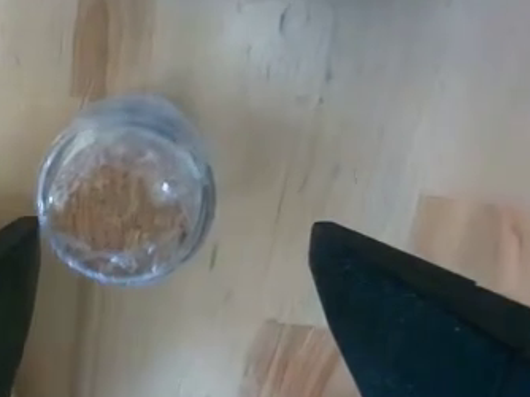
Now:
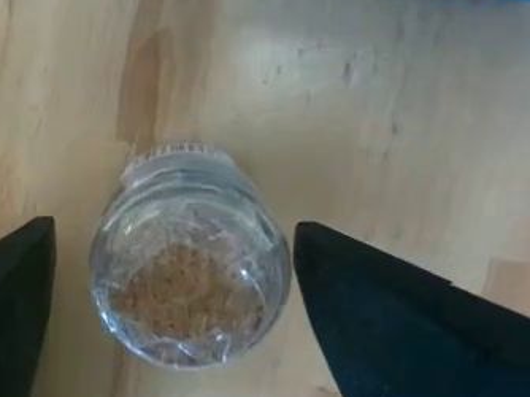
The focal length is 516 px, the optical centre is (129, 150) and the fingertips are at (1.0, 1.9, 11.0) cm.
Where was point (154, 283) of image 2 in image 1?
[90, 204]
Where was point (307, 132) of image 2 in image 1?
[247, 82]
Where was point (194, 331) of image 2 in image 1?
[127, 245]
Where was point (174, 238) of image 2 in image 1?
[107, 164]
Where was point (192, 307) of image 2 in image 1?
[125, 224]
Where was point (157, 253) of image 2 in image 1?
[92, 177]
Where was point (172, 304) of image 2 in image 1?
[106, 222]
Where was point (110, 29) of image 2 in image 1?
out of view
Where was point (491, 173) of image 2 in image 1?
[416, 114]
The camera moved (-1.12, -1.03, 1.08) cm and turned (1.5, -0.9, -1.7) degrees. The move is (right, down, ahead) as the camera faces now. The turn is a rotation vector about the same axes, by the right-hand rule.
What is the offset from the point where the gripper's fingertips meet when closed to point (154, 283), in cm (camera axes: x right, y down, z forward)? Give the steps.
Match in image 1: (90, 204)
Lens distortion: small
Without the rotation = (90, 204) rotated by (-1.5, 0.9, 1.7) degrees = (96, 217)
Shift in y = 217 - 283 = -66 px
Pixels from centre = 217 - 150 = 67 px
Depth = (focal length × move down - pixels from centre × move ahead) / shift = (516 × (-1.03) - 67 × 1.08) / (-66) = (-531.48 - 72.36) / (-66) = -603.84 / (-66) = 9.1 cm
Right of the camera = (x - centre x) × depth / focal length = (154 - 129) × 9.1 / 516 = 0.4 cm
Down from the camera = (y - centre y) × depth / focal length = (283 - 150) × 9.1 / 516 = 2.3 cm
Offset = (right, down, depth) - fingertips = (0.4, 2.3, 9.1) - (1.0, 1.9, 11.0) = (-0.6, 0.4, -1.9) cm
If I closed now, would that point be between the fingertips? yes
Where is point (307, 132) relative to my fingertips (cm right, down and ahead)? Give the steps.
Match in image 1: (247, 82)
Lens distortion: small
Without the rotation = (247, 82) rotated by (-1.5, 0.9, 1.7) degrees = (257, 99)
Shift in x = 257 - 307 = -50 px
Pixels from centre = 257 - 129 = 128 px
Depth = (focal length × move right - pixels from centre × move ahead) / shift = (516 × (-1.12) - 128 × 1.08) / (-50) = (-577.92 - 138.24) / (-50) = -716.16 / (-50) = 14.3 cm
Right of the camera = (x - centre x) × depth / focal length = (307 - 129) × 14.3 / 516 = 4.9 cm
Down from the camera = (y - centre y) × depth / focal length = (132 - 150) × 14.3 / 516 = -0.5 cm
Offset = (right, down, depth) - fingertips = (4.9, -0.5, 14.3) - (1.0, 1.9, 11.0) = (3.9, -2.4, 3.3) cm
If I closed now, would that point be between the fingertips? no
